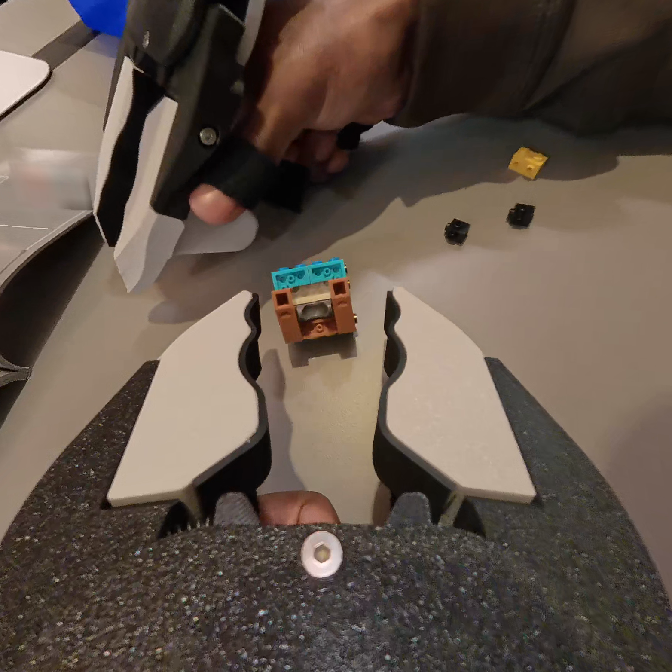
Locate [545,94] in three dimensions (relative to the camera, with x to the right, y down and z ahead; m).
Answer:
(0.115, -0.134, 0.188)

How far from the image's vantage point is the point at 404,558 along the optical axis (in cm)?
5.2

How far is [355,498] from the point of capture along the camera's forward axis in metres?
0.146

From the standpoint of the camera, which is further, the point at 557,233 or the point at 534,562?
the point at 557,233

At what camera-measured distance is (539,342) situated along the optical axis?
0.537 ft

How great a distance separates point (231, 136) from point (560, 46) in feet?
0.539

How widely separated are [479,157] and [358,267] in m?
0.108

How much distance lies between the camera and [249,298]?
0.383 ft

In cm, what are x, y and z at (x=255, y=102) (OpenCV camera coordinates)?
(-3.2, -9.2, 12.9)

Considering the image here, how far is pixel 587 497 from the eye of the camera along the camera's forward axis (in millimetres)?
64

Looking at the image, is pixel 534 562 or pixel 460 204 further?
pixel 460 204

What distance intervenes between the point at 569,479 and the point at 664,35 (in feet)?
0.721

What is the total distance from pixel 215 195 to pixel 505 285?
0.470 feet

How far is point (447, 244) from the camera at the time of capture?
19.0cm

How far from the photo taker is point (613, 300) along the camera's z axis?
0.553 feet

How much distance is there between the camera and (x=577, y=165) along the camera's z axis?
0.203m

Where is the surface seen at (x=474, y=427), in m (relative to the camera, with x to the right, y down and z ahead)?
(0.029, 0.019, 0.075)

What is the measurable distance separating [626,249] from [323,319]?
0.521ft

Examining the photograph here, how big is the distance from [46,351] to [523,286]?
0.838 feet

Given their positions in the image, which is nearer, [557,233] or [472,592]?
[472,592]

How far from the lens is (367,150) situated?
226 mm
